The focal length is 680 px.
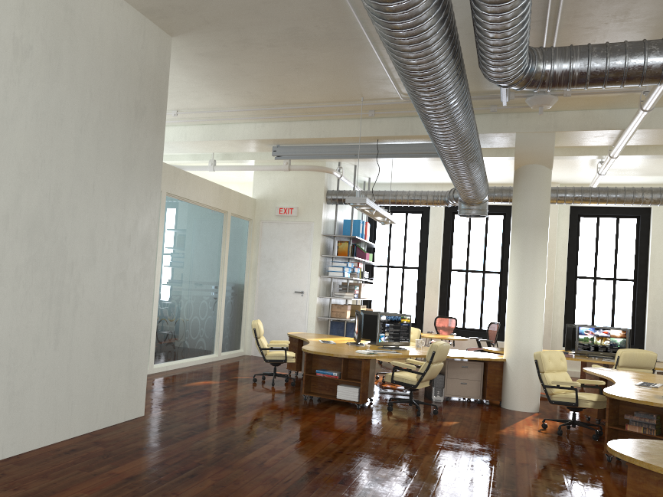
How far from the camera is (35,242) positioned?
5.50 meters

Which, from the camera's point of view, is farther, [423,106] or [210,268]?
[210,268]

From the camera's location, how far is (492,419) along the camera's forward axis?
32.8ft

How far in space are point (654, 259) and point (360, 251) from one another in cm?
630

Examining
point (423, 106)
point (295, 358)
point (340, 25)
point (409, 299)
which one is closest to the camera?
point (423, 106)

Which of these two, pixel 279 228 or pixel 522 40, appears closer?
pixel 522 40

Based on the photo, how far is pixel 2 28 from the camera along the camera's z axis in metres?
4.98

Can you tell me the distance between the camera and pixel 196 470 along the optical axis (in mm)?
5635

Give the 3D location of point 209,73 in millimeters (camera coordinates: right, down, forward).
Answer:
(-1646, -2400, 9175)

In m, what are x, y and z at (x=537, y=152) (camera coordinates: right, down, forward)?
(2.96, -1.42, 11.04)

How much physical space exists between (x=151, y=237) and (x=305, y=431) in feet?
9.16

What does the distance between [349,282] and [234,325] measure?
3.26 m

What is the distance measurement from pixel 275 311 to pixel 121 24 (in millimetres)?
9178

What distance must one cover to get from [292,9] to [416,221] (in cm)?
1775

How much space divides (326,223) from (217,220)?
2828 mm

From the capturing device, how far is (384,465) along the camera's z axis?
6.62 metres

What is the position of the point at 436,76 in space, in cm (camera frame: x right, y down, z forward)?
(80, -136, 572)

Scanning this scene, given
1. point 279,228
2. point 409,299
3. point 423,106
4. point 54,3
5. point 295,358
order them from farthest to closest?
point 409,299, point 279,228, point 295,358, point 423,106, point 54,3

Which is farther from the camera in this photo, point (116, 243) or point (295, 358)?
point (295, 358)

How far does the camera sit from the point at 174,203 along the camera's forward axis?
37.8 feet

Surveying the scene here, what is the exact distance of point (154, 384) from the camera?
32.3 feet

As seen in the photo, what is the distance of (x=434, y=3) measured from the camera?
4.46 metres

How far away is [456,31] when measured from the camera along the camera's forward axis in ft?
17.9
